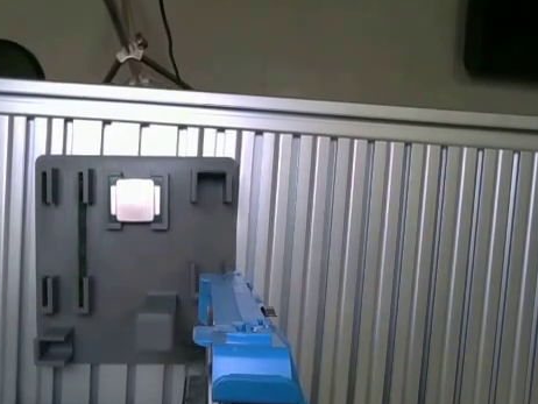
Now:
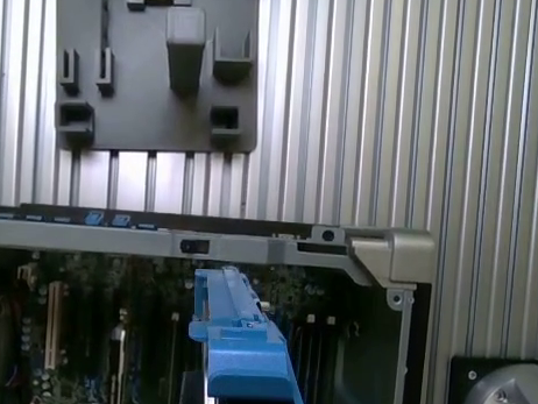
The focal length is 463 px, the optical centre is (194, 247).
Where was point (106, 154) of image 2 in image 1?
[87, 365]
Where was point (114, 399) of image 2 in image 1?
out of view
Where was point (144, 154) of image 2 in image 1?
[124, 365]
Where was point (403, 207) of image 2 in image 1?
out of view
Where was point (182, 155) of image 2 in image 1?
[161, 366]
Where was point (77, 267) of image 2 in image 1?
out of view
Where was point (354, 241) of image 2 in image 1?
out of view
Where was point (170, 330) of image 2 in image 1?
out of view
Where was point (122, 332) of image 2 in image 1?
out of view
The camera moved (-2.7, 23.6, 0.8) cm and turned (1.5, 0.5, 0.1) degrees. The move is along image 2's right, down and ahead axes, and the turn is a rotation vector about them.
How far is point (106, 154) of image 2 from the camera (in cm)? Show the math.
Same point in image 1: (87, 365)
Lens distortion: small
Corrected for the turn = (87, 365) rotated by (-1.5, -0.5, -0.1) degrees = (82, 378)
Parallax in y = 378 - 154 = 224 px
Pixels from centre = 378 - 247 = 131 px
Depth = (focal length * move down - pixels from centre * move ahead) / parallax = (463 * 23.6 - 131 * 0.8) / 224 = (10926.8 - 104.8) / 224 = 10822 / 224 = 48.3 cm
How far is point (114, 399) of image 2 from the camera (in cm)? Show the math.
Same point in image 1: out of view, so can't triangulate
Depth ~ 40.7 cm
